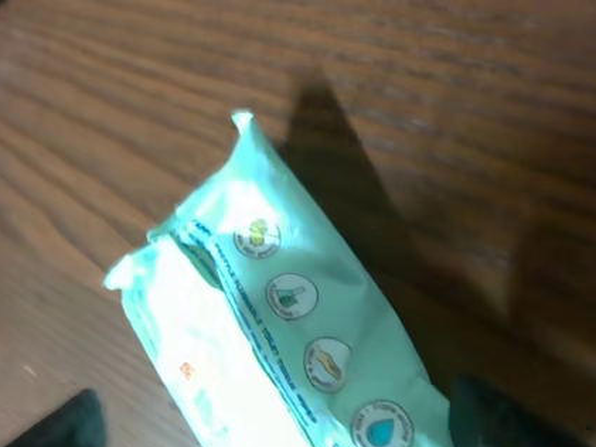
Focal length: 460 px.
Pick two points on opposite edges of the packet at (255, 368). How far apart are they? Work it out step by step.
True size ≈ 6.7 cm
Endpoints: (181, 413), (381, 293)
Size in pixels = √((381 − 181)² + (413 − 293)²) = 233 px
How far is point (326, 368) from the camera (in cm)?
10.9
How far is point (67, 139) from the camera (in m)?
0.185
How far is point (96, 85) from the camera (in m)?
0.175
